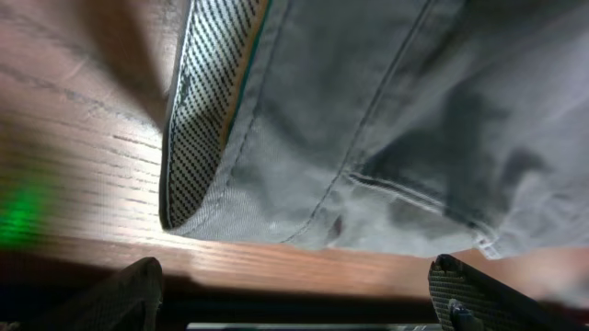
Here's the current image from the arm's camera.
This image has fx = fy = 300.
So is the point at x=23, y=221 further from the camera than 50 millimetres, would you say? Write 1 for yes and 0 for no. 1
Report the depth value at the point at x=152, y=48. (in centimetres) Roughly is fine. 9 centimetres
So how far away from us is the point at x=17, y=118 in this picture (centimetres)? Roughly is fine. 9 centimetres
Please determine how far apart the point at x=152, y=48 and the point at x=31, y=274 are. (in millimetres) 138 millimetres
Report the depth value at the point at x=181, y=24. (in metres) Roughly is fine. 0.08 metres
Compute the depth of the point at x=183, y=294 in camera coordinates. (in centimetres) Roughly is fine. 19 centimetres
